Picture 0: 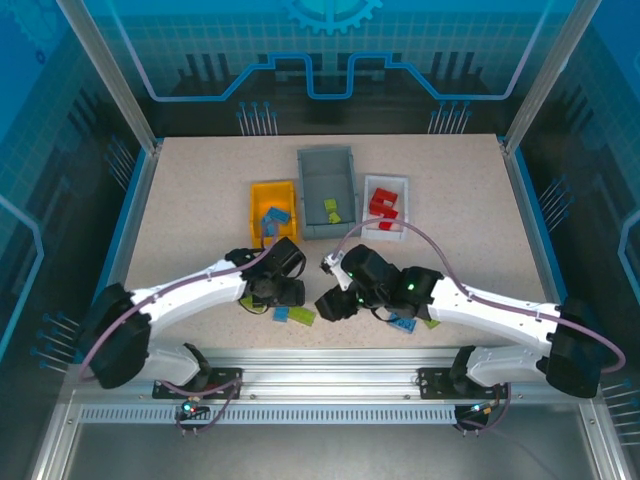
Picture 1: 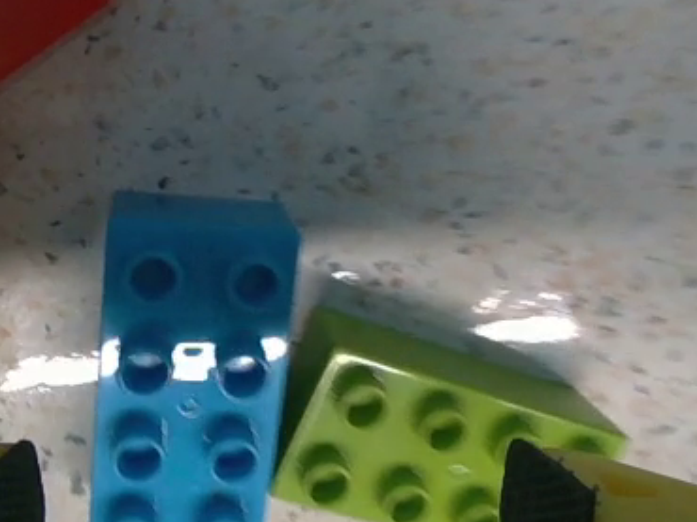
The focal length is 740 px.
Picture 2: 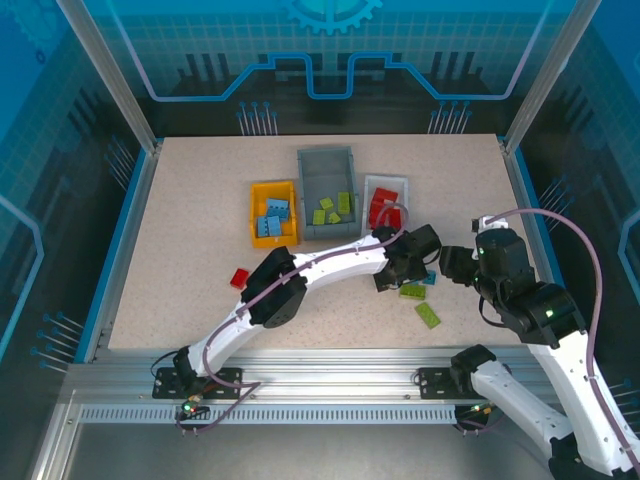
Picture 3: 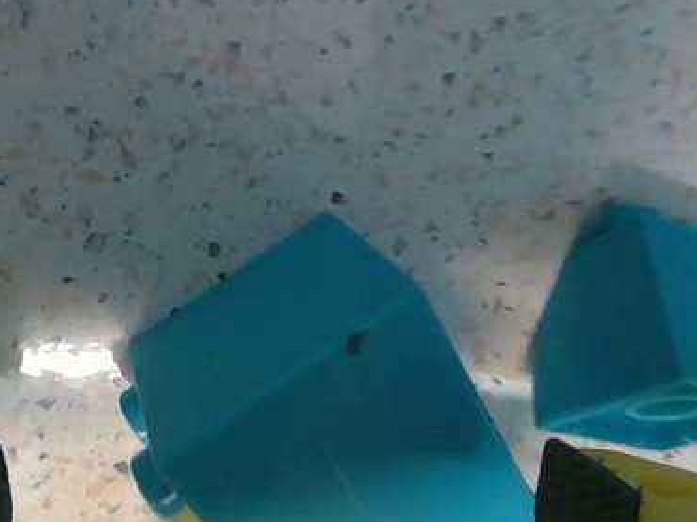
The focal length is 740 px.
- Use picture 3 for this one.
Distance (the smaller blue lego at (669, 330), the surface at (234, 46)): 8 cm
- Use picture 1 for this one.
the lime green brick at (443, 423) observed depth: 14 cm
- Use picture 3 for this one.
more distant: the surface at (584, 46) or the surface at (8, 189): the surface at (584, 46)
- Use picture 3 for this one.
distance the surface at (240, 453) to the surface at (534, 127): 7 cm
